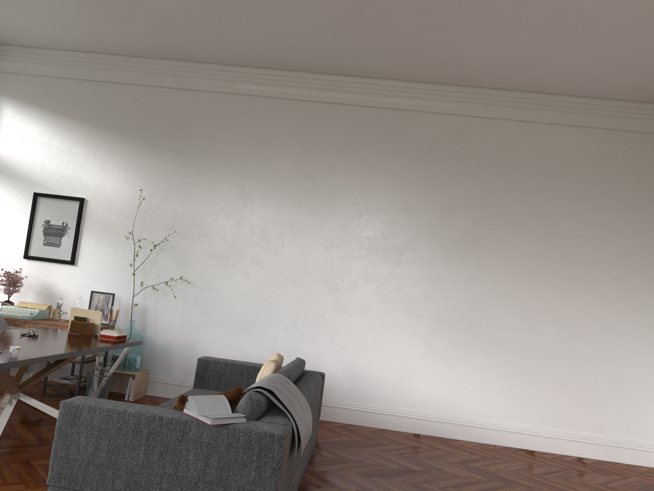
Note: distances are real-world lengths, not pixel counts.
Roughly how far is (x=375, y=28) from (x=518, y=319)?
11.3 feet

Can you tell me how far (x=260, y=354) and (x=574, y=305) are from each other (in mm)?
3576

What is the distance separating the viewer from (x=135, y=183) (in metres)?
6.80

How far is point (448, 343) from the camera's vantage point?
20.9 ft

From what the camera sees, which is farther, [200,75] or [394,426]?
[200,75]

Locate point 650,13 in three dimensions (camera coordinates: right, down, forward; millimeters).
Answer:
(2643, -1998, 4627)

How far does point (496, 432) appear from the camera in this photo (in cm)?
624

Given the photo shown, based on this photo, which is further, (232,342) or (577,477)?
(232,342)

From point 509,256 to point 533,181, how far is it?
90cm

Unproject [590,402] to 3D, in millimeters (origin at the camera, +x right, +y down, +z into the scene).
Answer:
(2885, 1582, 6201)

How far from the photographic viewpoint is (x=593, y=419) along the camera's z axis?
6185 mm

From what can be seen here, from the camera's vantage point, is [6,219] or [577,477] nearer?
[577,477]

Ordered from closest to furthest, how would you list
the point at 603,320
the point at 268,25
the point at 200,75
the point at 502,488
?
the point at 502,488
the point at 268,25
the point at 603,320
the point at 200,75

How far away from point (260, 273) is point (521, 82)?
11.9 ft

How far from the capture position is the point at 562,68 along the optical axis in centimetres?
581

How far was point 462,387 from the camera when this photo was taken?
249 inches

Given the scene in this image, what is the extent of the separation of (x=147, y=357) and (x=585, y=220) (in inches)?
207

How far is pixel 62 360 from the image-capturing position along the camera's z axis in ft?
15.3

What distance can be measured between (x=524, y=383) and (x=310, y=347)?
240 cm

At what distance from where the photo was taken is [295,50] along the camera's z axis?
20.3ft

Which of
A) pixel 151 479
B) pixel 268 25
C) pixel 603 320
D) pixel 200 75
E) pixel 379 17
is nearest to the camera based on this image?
pixel 151 479

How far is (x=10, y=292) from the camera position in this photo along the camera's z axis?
651cm

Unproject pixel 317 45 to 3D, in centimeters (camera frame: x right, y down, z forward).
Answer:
(-10, -224, 599)
